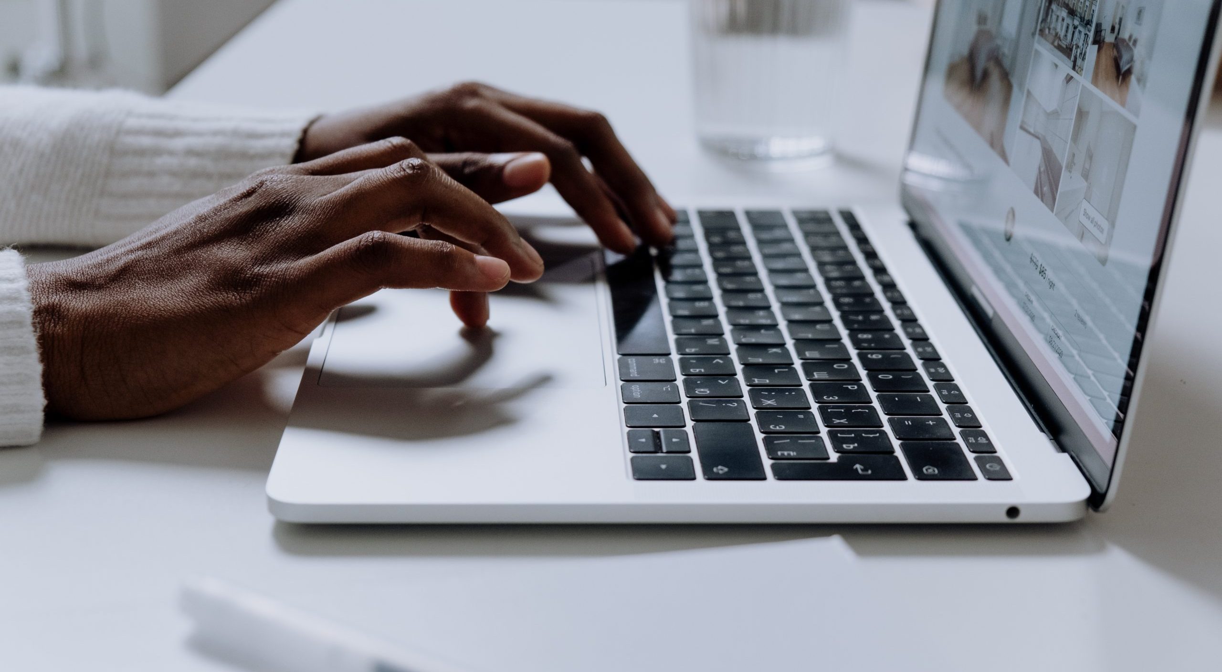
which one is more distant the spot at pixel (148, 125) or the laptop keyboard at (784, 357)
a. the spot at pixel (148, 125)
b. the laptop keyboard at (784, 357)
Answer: a.
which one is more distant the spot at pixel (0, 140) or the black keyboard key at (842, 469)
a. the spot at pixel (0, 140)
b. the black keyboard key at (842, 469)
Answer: a.
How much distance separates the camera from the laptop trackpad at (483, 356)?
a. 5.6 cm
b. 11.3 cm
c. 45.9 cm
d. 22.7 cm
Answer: c.
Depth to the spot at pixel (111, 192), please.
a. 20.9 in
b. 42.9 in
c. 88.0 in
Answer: a.
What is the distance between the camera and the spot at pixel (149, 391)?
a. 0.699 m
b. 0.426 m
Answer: b.
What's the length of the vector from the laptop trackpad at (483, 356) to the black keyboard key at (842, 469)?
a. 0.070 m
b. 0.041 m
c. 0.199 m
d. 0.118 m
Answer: d.
